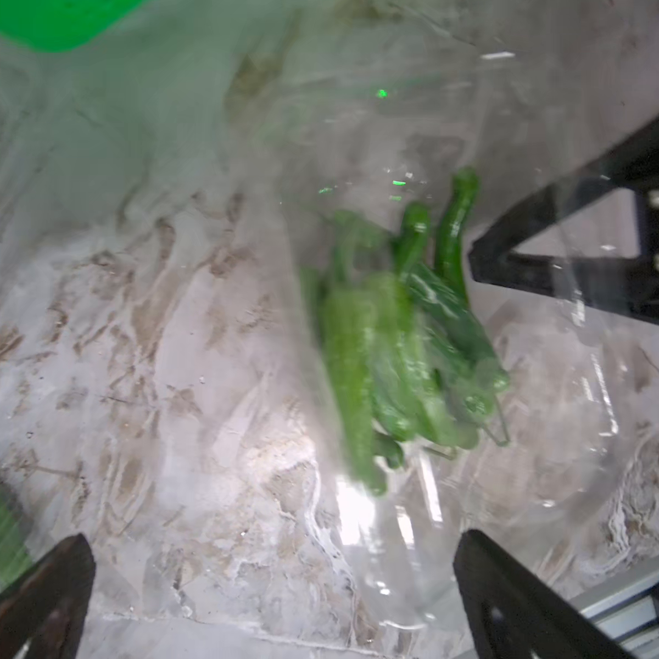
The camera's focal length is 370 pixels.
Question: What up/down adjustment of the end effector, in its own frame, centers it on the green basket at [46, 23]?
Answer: 13.3 centimetres up.

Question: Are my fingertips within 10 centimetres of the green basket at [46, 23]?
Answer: No.

